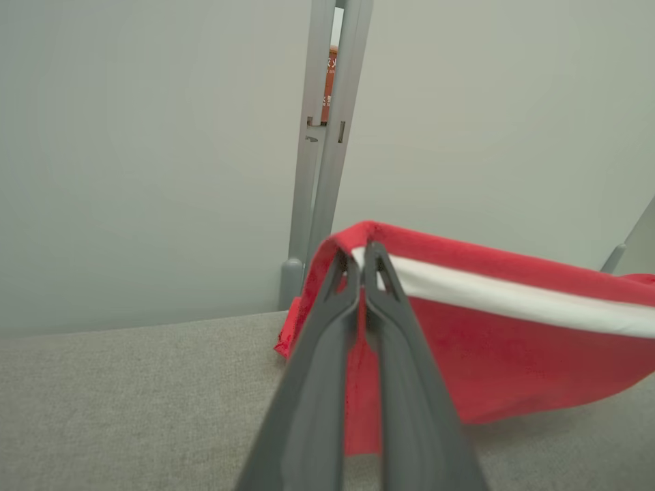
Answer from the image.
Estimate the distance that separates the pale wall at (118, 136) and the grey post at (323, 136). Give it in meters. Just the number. 0.28
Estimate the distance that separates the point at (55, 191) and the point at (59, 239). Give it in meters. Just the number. 0.08
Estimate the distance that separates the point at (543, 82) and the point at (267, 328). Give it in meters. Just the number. 0.64
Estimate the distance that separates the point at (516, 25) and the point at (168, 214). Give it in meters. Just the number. 0.63
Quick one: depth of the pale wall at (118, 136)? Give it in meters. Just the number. 0.45
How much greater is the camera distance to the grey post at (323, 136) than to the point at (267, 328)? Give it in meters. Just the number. 0.20
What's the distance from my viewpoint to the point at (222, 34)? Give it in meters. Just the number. 0.41
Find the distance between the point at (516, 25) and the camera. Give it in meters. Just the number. 0.50
